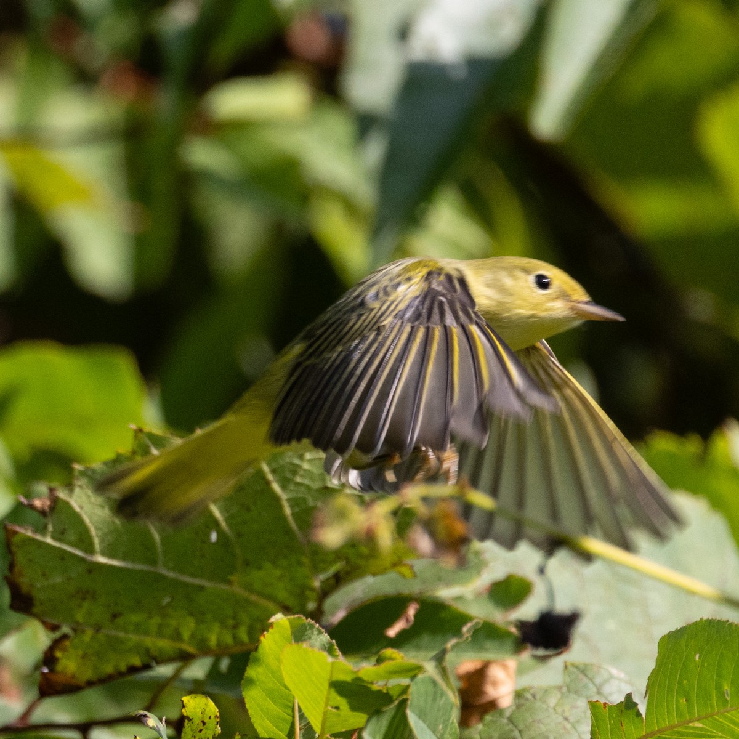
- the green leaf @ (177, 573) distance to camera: 312 millimetres
